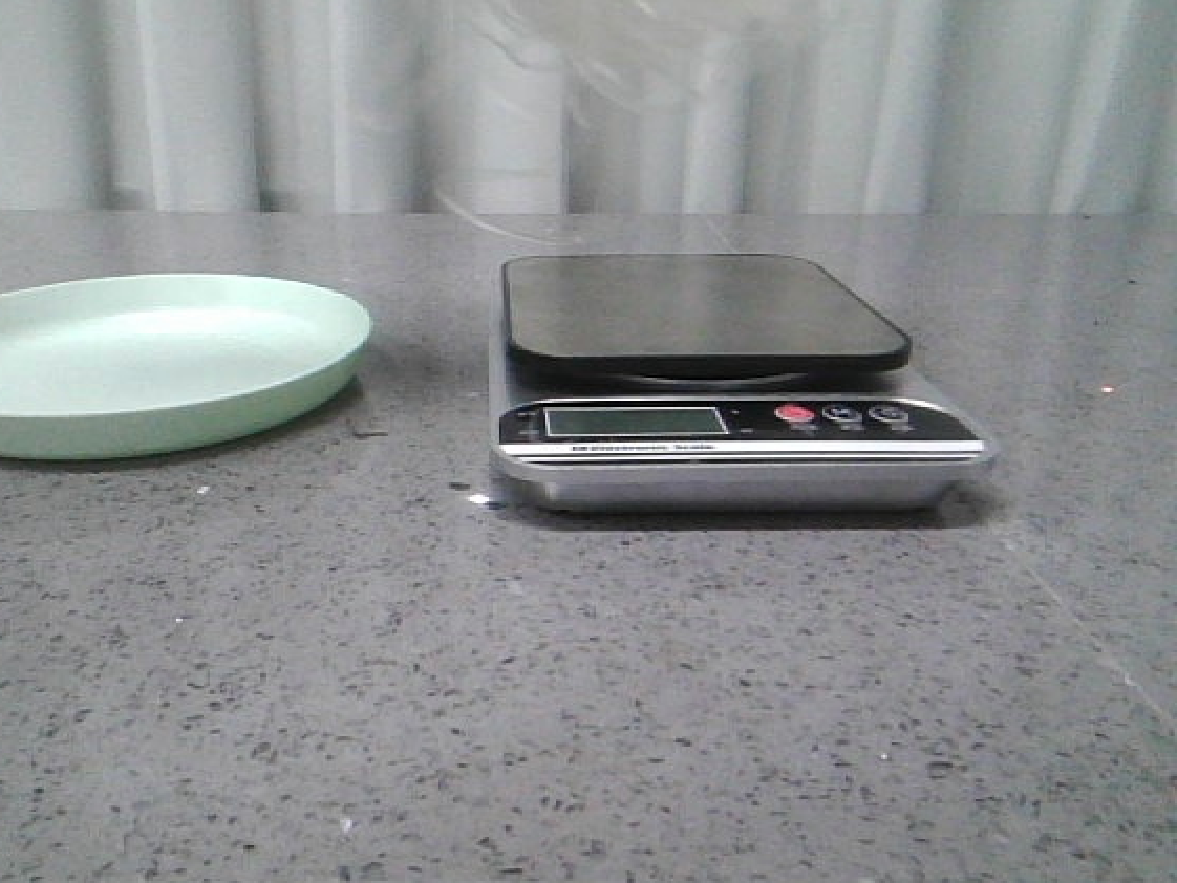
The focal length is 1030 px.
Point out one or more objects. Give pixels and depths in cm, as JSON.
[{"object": "silver black kitchen scale", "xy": [676, 365], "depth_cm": 33.1}]
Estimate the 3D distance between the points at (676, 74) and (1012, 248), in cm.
30.8
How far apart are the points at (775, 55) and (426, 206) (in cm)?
28.9
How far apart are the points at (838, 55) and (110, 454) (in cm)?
67.2
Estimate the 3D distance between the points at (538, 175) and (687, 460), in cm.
50.5
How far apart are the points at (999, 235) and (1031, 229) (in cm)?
2.5
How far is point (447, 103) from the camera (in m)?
0.812
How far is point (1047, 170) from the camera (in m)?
0.788
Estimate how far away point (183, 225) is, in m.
0.769
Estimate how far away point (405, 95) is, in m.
0.767
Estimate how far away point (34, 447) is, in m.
0.330
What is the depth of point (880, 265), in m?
0.776
